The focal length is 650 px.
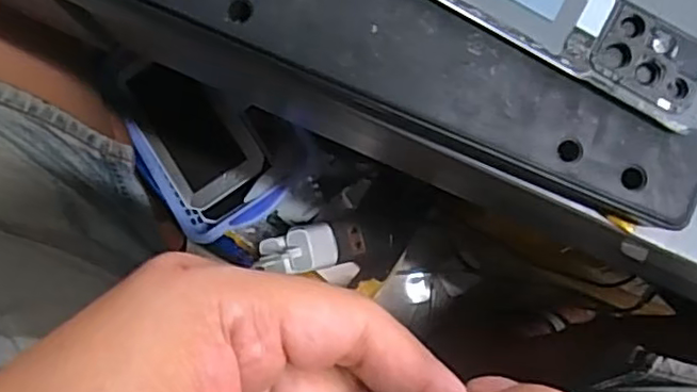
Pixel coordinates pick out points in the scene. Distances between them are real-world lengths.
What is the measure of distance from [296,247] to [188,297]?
496 millimetres

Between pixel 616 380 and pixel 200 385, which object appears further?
pixel 616 380

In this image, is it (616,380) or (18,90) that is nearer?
(18,90)

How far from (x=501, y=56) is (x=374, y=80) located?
1.44 inches

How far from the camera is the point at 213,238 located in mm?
644

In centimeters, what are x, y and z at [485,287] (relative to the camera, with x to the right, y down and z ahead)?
(18.9, 12.6, 89.5)

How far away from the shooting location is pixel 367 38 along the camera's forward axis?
18.1 centimetres

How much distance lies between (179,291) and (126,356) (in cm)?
1.8

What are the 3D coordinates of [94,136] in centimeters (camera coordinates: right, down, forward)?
(-17.2, -4.0, 43.9)

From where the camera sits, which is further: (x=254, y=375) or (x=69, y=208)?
(x=69, y=208)

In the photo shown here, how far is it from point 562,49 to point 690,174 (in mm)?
51

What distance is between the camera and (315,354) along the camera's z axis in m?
0.167

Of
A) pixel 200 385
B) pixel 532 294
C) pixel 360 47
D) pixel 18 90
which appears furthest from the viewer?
pixel 532 294

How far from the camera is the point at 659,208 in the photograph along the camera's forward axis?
18.4 cm

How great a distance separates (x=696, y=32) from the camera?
185 mm

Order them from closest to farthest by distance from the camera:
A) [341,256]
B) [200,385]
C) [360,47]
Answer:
[200,385], [360,47], [341,256]

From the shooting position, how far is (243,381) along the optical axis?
0.159m

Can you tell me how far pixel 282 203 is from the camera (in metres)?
0.723

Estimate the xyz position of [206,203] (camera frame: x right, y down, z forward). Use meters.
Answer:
(-0.144, 0.008, 0.659)

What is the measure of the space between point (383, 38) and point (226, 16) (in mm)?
44

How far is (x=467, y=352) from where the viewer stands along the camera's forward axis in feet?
2.968

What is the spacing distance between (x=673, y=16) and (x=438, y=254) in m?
0.739

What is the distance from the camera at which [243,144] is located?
0.656 metres
